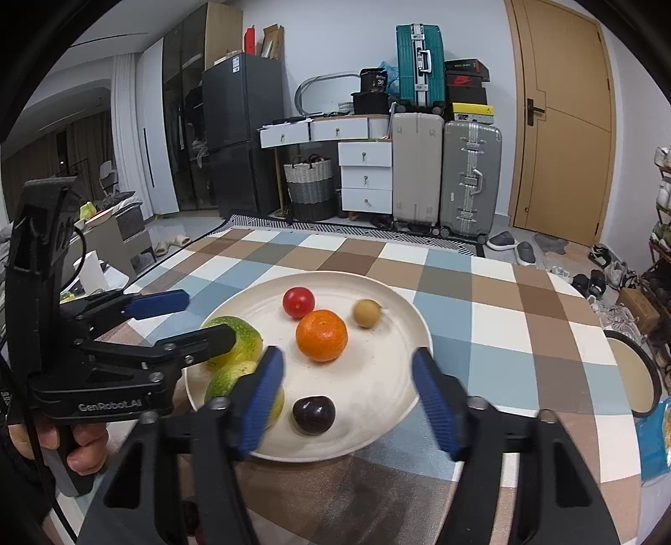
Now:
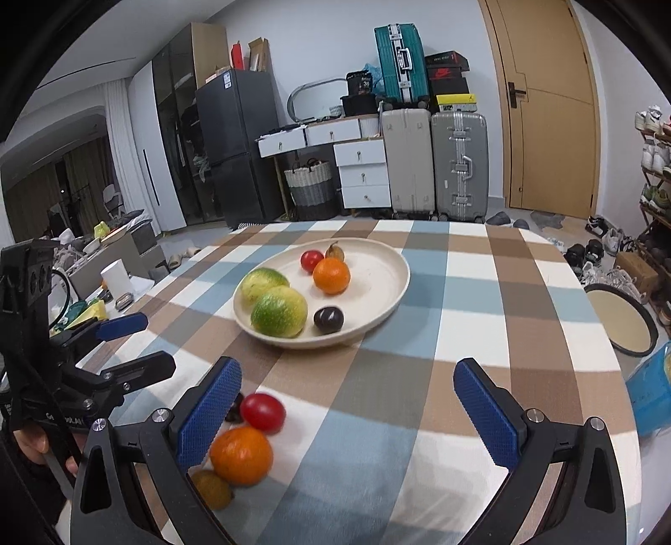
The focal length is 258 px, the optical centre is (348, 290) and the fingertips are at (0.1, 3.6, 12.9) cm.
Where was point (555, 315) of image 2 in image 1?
[590, 406]
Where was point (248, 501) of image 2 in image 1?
out of view
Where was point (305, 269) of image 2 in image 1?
[288, 313]
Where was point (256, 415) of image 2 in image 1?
out of view
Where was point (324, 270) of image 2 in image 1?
[312, 330]
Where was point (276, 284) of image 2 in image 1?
[243, 356]
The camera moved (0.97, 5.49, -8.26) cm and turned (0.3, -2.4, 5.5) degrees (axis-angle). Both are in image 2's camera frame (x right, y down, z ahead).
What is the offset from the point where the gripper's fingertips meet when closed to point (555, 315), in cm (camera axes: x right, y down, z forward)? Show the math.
Same point in image 1: (590, 406)
Lens distortion: too large to triangulate
Estimated depth ≈ 20.1 cm
Right of the camera ≈ 21.5 cm
Down from the camera ≈ 2.6 cm
Offset = (right, down, depth) − fingertips = (21.5, 2.6, 20.1) − (0.1, 3.6, 12.9) = (21.4, -1.0, 7.2) cm
Would closing now pinch that exact spot? no
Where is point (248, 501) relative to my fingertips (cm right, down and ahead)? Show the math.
Same point in image 1: out of view, so can't triangulate
Estimated depth ≈ 11.4 cm
Right of the camera ≈ -6.4 cm
Down from the camera ≈ 13.5 cm
Offset = (right, down, depth) − fingertips = (-6.4, 13.5, 11.4) − (0.1, 3.6, 12.9) = (-6.5, 9.9, -1.5) cm
Would closing now pinch that exact spot? no
